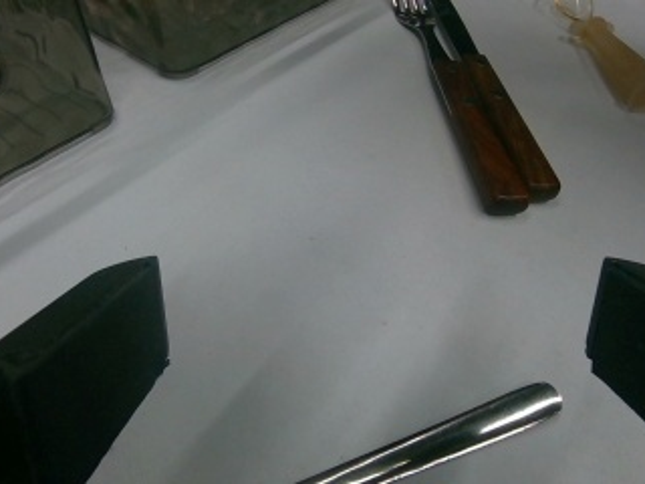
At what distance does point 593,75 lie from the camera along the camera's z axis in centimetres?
24.3

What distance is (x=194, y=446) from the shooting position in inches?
4.33

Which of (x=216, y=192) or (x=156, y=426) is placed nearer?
(x=156, y=426)

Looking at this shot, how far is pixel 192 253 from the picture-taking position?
146mm

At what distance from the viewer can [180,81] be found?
20.2 cm

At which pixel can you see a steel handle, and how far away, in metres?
[444, 440], 0.114 metres

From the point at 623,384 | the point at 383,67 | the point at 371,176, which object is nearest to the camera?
the point at 623,384

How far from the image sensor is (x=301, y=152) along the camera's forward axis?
18.0cm

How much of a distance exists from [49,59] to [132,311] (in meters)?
0.118

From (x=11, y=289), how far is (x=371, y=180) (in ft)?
0.416

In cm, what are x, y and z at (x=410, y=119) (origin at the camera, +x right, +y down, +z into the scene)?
(4.1, -5.6, 20.1)

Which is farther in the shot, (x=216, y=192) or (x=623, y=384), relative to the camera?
(x=216, y=192)

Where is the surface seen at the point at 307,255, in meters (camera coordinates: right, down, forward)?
(-0.005, 0.004, 0.149)

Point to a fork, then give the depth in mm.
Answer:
(468,111), 191 mm

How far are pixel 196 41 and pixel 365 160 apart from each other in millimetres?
95

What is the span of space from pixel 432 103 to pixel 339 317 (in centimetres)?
12.7

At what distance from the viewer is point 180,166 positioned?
0.170m

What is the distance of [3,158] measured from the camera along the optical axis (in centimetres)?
15.2

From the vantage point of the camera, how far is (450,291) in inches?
5.71
